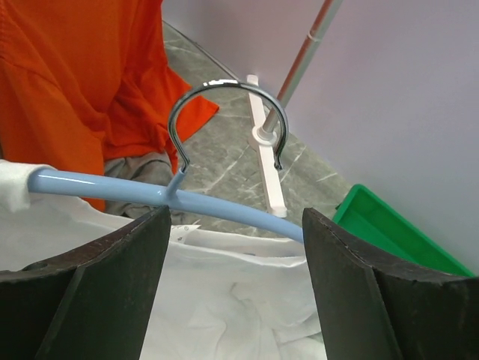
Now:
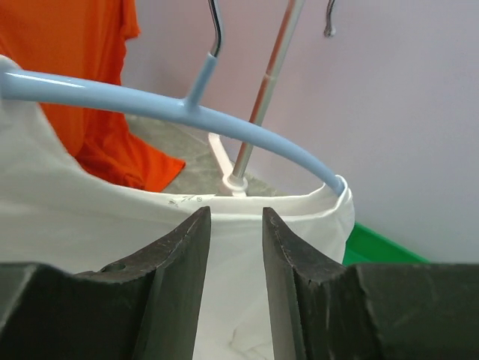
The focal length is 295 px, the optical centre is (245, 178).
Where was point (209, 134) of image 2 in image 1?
[248, 76]
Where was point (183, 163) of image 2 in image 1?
[217, 107]
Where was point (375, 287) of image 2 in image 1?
on the gripper
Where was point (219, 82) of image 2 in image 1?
[265, 20]
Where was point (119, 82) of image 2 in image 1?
[159, 15]
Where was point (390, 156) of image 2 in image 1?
[431, 138]
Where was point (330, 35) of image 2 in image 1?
out of view
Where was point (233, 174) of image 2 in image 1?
[263, 127]
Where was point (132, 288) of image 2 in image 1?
on the gripper
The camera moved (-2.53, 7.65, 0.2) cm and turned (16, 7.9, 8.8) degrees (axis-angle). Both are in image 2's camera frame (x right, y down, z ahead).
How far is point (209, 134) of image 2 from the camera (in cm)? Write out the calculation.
Match in image 1: (248, 76)
Lens distortion: small
Corrected for the turn = (248, 76) rotated by (-16, -7.9, -8.8) degrees = (199, 165)
Shift in y = 165 - 134 = 31 px
Pixels from centre = 165 - 178 = -13 px
Depth = (focal length * move down - pixels from centre * move ahead) / shift = (295 * 7.65 - (-13) * 0.2) / 31 = (2256.75 - (-2.6)) / 31 = 2259.35 / 31 = 72.9 cm
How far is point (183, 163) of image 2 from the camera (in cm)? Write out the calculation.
Match in image 1: (217, 107)
Lens distortion: small
Corrected for the turn = (217, 107) rotated by (-16, -7.9, -8.8) degrees = (172, 198)
Shift in y = 198 - 163 = 35 px
Pixels from centre = 198 - 178 = 20 px
Depth = (focal length * move down - pixels from centre * move ahead) / shift = (295 * 7.65 - 20 * 0.2) / 35 = (2256.75 - 4) / 35 = 2252.75 / 35 = 64.4 cm
